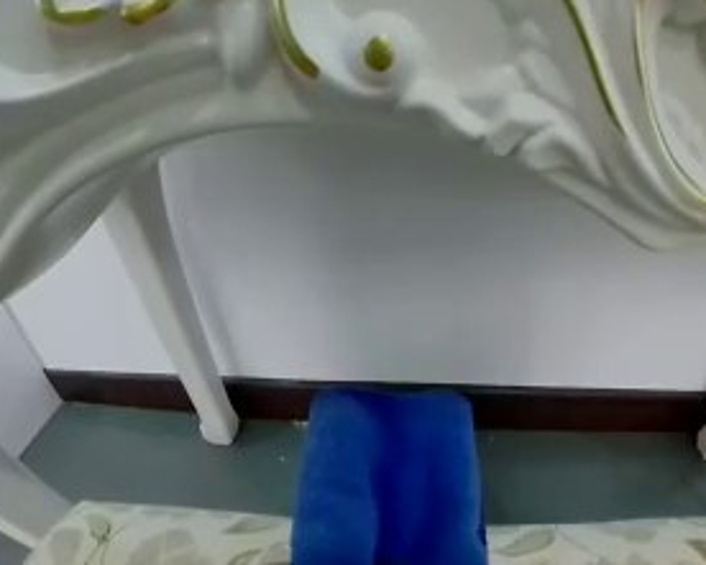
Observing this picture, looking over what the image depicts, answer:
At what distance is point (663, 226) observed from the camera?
69mm

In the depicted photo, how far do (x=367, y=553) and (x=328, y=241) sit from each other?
487mm

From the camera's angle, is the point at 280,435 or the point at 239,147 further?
the point at 280,435

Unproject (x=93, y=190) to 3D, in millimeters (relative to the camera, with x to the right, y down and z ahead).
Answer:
(-63, -25, 85)

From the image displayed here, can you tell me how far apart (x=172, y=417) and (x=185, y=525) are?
721mm

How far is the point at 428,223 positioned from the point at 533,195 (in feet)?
0.46

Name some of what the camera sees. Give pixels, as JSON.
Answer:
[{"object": "blue cloth", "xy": [392, 448]}]

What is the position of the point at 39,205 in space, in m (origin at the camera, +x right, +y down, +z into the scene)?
(-0.072, -0.021, 0.077)

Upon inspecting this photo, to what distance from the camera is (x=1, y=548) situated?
455 millimetres

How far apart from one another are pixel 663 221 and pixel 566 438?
0.69m

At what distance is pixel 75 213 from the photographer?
9.0 centimetres

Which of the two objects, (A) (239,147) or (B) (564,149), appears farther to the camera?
(A) (239,147)

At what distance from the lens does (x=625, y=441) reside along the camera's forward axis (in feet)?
1.93

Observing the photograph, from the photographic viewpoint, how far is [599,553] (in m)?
0.09

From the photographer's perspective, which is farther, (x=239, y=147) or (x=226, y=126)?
(x=239, y=147)

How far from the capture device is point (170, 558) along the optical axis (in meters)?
0.10

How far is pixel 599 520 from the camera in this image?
18.48 inches

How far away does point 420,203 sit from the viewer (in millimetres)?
512
